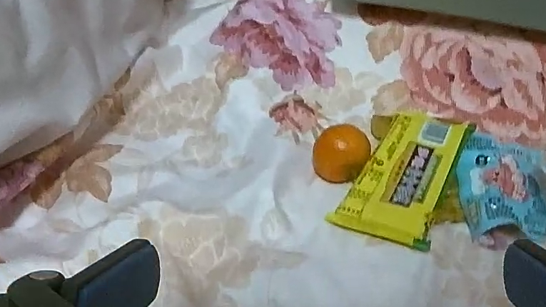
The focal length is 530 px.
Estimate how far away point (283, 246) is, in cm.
26.3
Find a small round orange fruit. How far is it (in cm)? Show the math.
Position in the image: (343, 151)
Edge pixels: (322, 179), (357, 127)
Span in pixels = √((357 - 322)² + (179 - 127)²) = 63 px
Real span ≈ 3.7 cm
Depth = focal length × real span / span in pixels = 530 × 3.7 / 63 = 31.1 cm
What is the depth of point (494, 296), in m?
0.25
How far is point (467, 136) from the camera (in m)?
0.33
